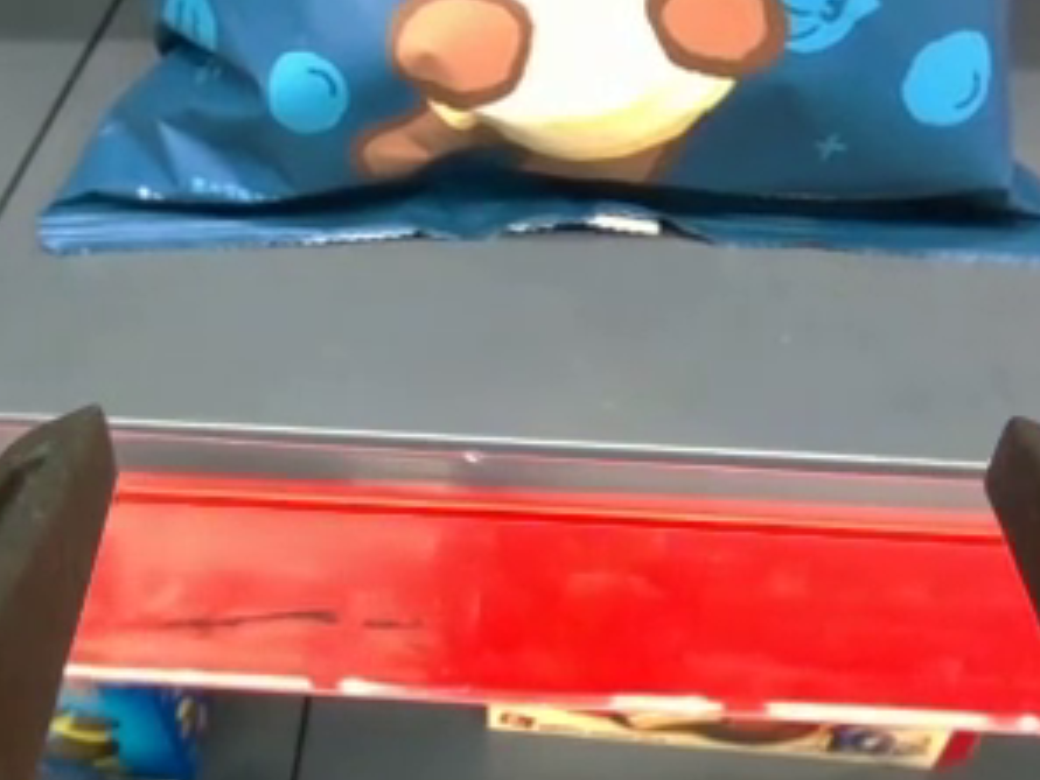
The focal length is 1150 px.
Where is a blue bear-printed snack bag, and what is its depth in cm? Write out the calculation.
Position in the image: (495, 43)
Edge pixels: (162, 55), (1003, 55)
Size in pixels = 1003 - 162 = 841 px
Physical size ≈ 15.5 cm
Distance = focal length · physical size / size in pixels = 1150 · 15.5 / 841 = 21.2 cm
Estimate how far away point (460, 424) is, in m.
0.201
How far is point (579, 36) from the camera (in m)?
0.200
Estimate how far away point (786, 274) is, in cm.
22.9
